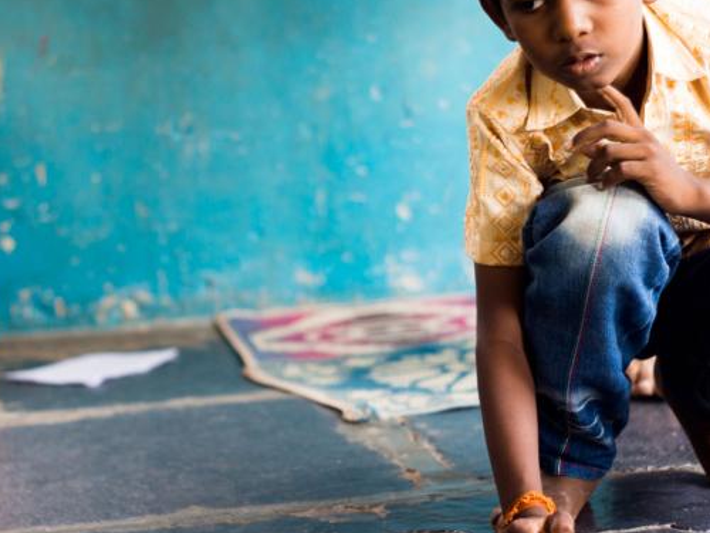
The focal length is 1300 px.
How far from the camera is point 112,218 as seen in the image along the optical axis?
9.32 ft

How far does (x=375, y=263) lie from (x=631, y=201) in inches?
60.9

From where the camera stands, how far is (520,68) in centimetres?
153

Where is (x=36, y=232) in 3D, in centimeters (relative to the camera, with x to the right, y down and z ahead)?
(-70, -7, 281)

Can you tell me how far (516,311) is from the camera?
1.51 m

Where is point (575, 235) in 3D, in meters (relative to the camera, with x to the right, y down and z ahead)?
(0.24, -0.03, 1.42)

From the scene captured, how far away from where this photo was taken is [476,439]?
1940mm

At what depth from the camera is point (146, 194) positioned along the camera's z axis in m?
2.85

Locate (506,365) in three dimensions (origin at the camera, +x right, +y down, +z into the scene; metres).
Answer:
(0.17, 0.11, 1.46)

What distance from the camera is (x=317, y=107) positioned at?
2.88 meters

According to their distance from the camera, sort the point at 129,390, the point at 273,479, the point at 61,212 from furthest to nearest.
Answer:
the point at 61,212 → the point at 129,390 → the point at 273,479

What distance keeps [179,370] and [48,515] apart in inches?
32.3

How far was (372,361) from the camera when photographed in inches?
96.6

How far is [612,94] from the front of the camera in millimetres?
1456

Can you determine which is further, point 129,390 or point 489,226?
point 129,390

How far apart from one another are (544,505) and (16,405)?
4.05 ft

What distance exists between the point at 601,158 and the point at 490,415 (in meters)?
0.30

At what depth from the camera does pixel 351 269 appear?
9.68 feet

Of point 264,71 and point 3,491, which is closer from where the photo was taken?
point 3,491

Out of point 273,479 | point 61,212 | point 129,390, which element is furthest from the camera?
point 61,212

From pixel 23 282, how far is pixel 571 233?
1.70m

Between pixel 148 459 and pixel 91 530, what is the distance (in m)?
0.31

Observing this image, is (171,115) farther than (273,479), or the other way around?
(171,115)
